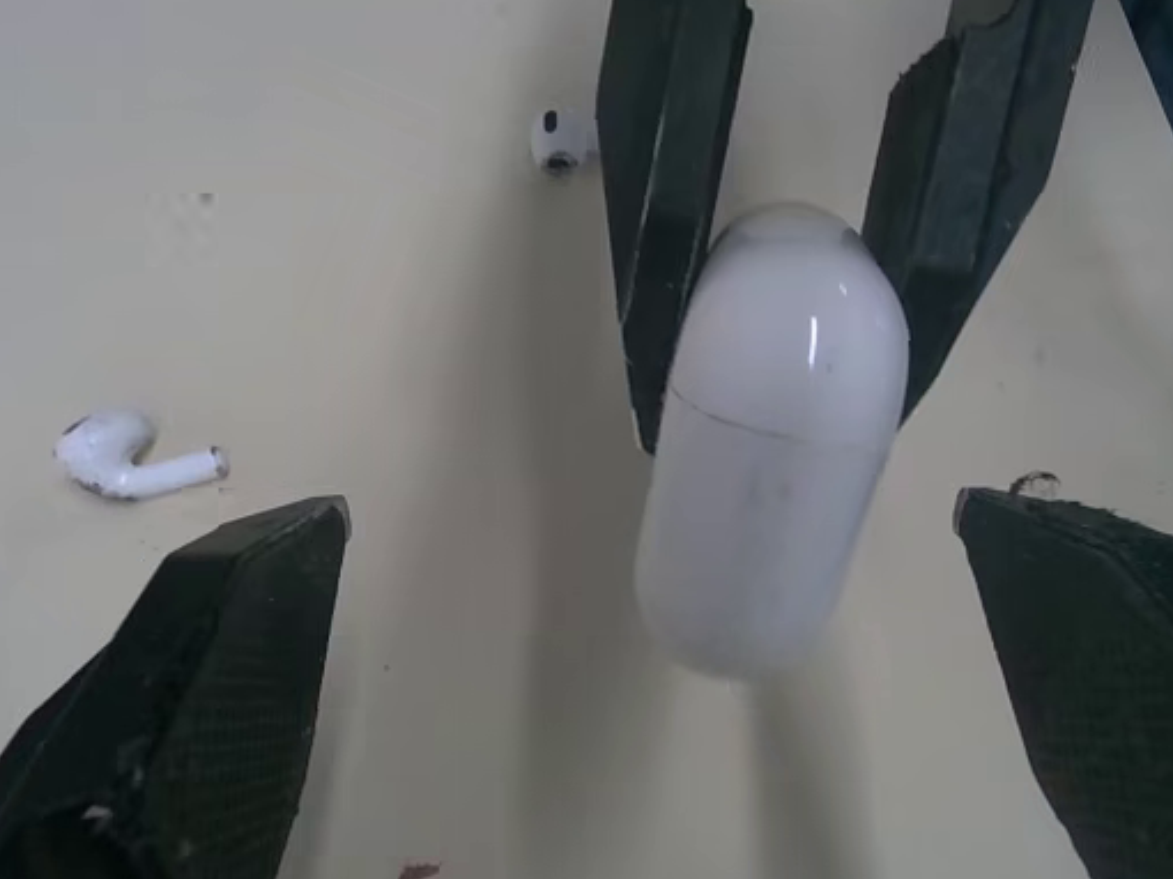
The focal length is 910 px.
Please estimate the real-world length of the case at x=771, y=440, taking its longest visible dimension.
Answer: Around 4.6 cm.
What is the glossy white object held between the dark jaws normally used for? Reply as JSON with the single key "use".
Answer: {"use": "storing and charging wireless earbuds"}
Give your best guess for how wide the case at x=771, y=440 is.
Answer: Around 2.0 cm.
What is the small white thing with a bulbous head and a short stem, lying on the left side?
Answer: A wireless earbud
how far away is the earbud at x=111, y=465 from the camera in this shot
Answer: Around 17.1 cm.
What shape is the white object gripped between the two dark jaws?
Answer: Rounded, like a pill
